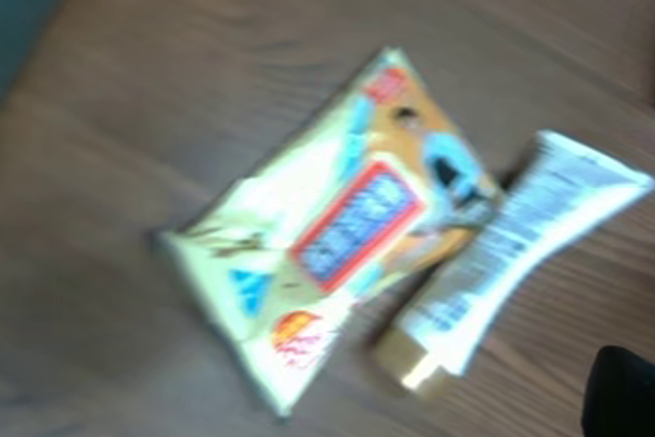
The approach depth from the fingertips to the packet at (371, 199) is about two hundred fifty-five millimetres.
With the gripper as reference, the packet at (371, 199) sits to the right.
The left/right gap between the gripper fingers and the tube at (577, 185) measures two hundred seven millimetres right.
